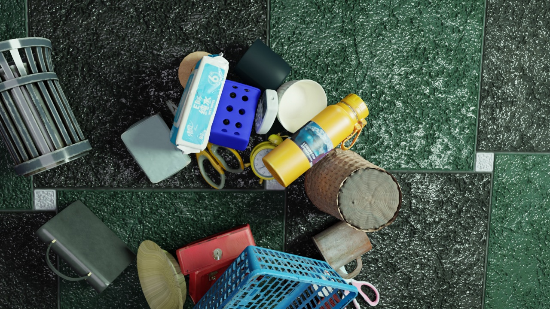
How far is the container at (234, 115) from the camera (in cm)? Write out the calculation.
Opposite edges: (243, 84), (226, 147)
Real span parallel to the image plane: about 13.4 cm
Apparent span = sqrt((243 - 226)^2 + (147 - 84)^2) = 65 px
Focal length: about 390 px
Distance from the camera = focal length * real span / apparent span = 390 * 13.4 / 65 = 80.4 cm
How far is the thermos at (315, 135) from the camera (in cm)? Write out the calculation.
Opposite edges: (274, 178), (366, 105)
Real span parallel to the image plane: about 23.9 cm
Apparent span = sqrt((366 - 274)^2 + (178 - 105)^2) = 117 px
Distance from the camera = focal length * real span / apparent span = 390 * 23.9 / 117 = 79.7 cm
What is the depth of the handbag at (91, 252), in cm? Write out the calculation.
Opposite edges: (56, 215), (119, 275)
Real span parallel to the image plane: about 17.0 cm
Apparent span = sqrt((119 - 56)^2 + (275 - 215)^2) = 87 px
Distance from the camera = focal length * real span / apparent span = 390 * 17.0 / 87 = 76.2 cm
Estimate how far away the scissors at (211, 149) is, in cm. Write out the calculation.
Opposite edges: (167, 100), (234, 173)
Real span parallel to the image plane: about 21.5 cm
Apparent span = sqrt((234 - 167)^2 + (173 - 100)^2) = 99 px
Distance from the camera = focal length * real span / apparent span = 390 * 21.5 / 99 = 84.7 cm
